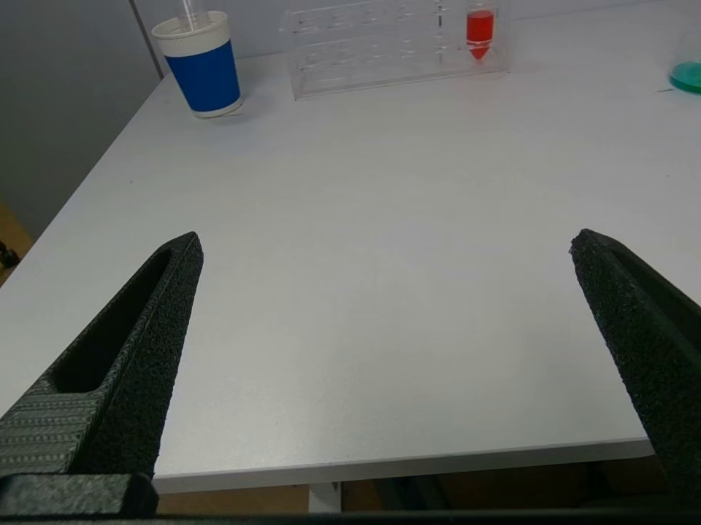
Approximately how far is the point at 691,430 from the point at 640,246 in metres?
0.250

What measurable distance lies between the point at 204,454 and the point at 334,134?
0.322m

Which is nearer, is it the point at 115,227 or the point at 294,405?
the point at 294,405

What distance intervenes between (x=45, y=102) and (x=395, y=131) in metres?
0.680

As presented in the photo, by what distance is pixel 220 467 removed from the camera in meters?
0.225

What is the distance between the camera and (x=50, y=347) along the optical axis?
0.301 m

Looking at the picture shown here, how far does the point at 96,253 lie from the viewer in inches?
14.54

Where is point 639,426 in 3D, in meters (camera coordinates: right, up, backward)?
(0.130, -0.074, -0.209)

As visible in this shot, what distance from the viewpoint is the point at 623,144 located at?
0.374m

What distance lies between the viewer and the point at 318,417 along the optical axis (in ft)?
0.778

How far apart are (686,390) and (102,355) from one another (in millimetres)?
101

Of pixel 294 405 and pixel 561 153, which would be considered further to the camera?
pixel 561 153

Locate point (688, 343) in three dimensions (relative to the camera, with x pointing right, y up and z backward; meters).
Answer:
(0.059, -0.014, -0.081)

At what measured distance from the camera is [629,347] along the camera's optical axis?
96mm

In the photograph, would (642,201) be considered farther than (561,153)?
No

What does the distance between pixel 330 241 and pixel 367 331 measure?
8.9cm

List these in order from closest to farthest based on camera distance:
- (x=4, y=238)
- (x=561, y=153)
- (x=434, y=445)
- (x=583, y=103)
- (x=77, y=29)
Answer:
(x=434, y=445) < (x=561, y=153) < (x=583, y=103) < (x=77, y=29) < (x=4, y=238)

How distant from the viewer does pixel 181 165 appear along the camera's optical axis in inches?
18.04

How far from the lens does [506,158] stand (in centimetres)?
38.4

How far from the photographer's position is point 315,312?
0.290 metres

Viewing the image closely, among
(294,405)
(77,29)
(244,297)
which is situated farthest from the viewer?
(77,29)

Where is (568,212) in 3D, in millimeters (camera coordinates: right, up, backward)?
(151, 35, -323)

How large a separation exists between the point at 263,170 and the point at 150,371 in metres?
0.356
